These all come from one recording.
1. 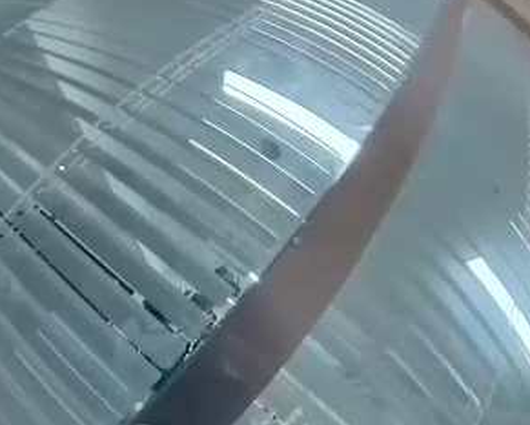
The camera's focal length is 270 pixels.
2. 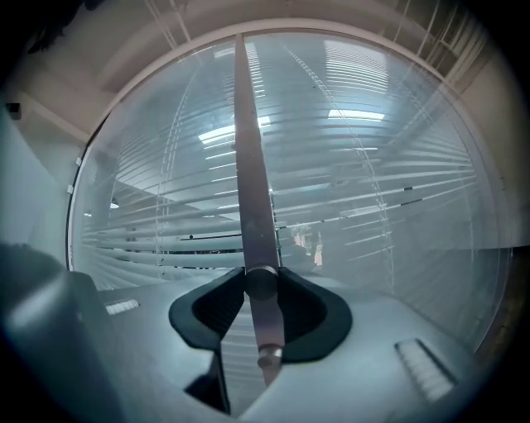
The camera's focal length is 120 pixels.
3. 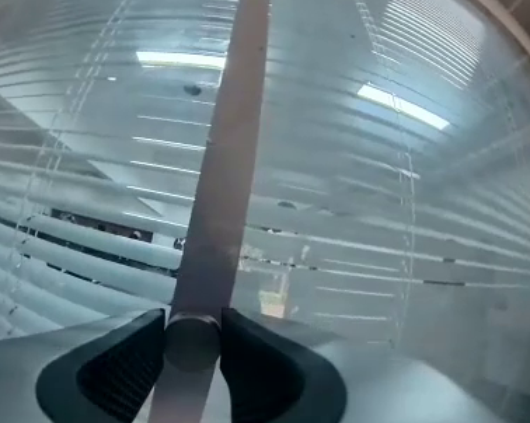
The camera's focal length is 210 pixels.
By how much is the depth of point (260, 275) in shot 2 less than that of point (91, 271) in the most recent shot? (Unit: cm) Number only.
3.2

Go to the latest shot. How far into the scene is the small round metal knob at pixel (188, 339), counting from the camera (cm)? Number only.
9.1

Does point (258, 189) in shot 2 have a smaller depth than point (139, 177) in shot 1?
yes

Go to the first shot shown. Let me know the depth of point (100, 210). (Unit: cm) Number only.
16.2

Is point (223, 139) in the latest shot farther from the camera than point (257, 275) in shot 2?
yes

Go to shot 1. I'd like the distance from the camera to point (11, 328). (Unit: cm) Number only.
11.1

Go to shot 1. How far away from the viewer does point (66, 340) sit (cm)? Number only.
11.7

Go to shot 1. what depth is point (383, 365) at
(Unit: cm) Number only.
14.0

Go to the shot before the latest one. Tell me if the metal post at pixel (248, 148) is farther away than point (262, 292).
yes

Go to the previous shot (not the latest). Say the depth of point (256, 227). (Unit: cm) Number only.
11.1

